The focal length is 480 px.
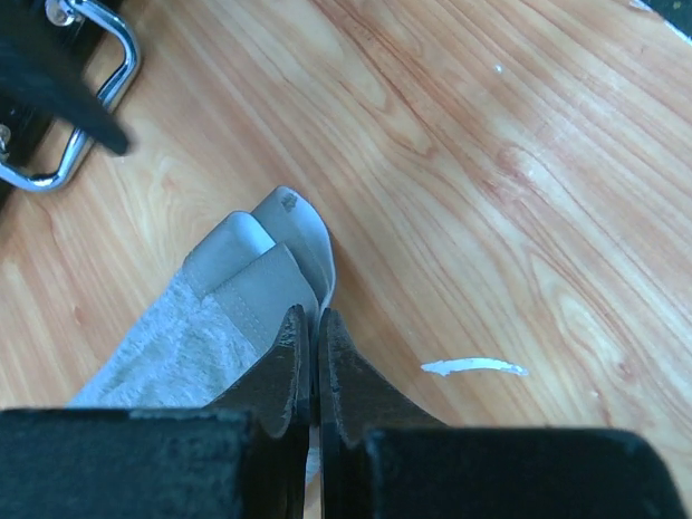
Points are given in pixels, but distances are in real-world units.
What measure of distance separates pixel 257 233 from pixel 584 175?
0.110m

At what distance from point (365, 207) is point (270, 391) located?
0.359 feet

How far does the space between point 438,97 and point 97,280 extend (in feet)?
0.618

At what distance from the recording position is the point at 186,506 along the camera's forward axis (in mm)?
30

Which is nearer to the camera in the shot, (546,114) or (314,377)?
(314,377)

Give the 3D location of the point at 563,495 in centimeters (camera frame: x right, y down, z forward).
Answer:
(1.4, 1.6, 3.2)

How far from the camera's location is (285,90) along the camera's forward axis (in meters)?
0.199

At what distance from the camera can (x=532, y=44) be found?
0.160 m

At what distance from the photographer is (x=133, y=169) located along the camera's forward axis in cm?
23.4

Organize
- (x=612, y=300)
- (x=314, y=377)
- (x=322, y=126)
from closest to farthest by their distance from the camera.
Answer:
(x=314, y=377) → (x=612, y=300) → (x=322, y=126)

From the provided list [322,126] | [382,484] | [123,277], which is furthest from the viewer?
[123,277]

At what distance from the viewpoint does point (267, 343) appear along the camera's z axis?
0.541ft

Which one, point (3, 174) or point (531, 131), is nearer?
point (531, 131)

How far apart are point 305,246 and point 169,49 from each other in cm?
13.0

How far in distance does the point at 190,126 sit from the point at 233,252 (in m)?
0.080

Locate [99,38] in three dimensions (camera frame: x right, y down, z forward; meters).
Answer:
(-0.127, -0.114, 0.241)

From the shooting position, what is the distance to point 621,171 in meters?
0.149

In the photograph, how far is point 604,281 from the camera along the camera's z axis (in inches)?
5.89

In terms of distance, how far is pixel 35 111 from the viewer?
0.244 m

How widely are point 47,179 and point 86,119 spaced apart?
14.8cm

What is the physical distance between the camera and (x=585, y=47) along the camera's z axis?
0.154 metres

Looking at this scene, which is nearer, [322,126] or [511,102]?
[511,102]

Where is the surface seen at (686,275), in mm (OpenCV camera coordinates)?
(97, 5, 141)
